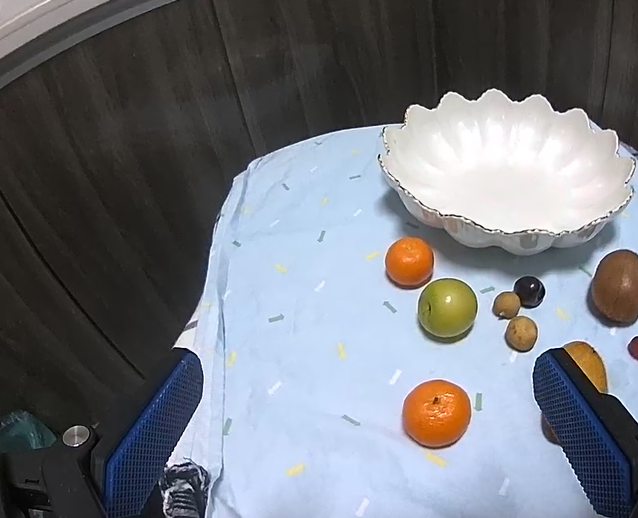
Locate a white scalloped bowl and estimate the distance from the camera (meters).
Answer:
(504, 178), 0.437 meters

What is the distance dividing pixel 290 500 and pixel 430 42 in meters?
0.823

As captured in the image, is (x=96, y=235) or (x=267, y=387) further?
(x=96, y=235)

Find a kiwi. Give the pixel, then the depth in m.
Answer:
(621,284), 0.254 m

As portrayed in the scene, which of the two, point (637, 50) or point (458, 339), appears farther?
point (637, 50)

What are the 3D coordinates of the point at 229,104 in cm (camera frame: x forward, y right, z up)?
(58.6, -14.4, 23.7)

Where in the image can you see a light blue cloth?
(340, 499)

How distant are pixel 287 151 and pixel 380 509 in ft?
1.581

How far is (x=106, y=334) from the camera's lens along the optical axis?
25.93 inches

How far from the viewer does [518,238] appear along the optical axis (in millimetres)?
299

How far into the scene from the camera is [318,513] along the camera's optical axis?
23.2cm

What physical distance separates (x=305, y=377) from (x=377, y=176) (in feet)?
0.920

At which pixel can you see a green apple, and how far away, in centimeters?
(447,307), 29.1 centimeters

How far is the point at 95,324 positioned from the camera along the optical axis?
636 mm

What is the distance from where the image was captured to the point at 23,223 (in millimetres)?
481

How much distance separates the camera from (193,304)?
0.742 m

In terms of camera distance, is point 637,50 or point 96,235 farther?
point 96,235

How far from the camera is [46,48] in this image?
38.5 cm

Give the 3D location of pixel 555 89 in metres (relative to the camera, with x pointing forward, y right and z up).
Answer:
(0.556, 0.397, 0.288)

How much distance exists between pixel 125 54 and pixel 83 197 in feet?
0.702

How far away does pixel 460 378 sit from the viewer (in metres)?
0.284
